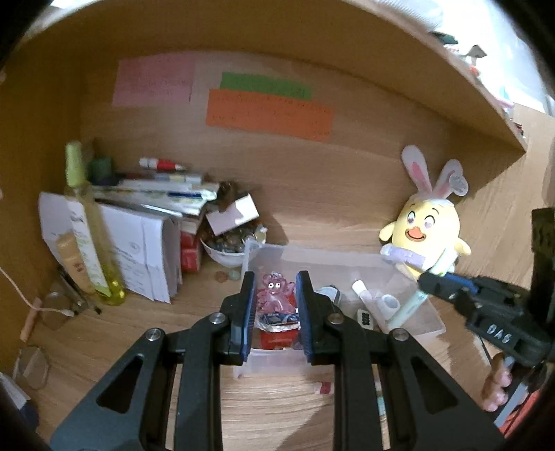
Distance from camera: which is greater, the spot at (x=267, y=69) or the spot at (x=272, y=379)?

the spot at (x=267, y=69)

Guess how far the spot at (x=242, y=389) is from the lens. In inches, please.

6.9 in

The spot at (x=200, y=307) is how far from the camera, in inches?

10.3 in

